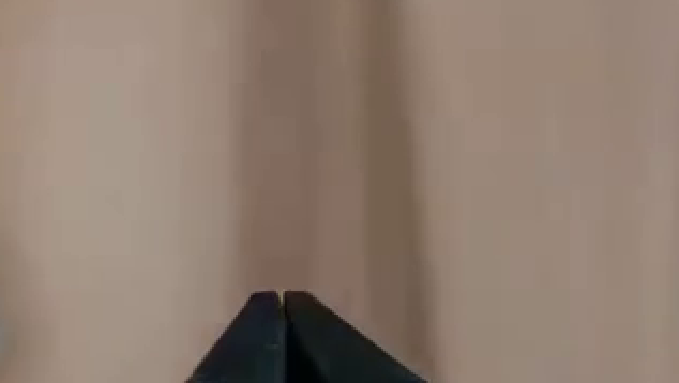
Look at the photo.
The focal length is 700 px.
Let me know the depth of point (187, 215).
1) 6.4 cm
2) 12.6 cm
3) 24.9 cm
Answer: 3)
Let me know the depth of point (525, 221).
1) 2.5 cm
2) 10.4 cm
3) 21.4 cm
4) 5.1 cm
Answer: 3)
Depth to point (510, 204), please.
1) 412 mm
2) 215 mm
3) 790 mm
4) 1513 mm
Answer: 2)
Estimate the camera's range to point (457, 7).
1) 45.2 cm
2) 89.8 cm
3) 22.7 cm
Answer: 3)
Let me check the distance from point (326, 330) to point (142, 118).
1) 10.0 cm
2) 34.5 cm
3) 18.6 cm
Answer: 3)
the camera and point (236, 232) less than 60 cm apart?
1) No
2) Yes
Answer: 2)
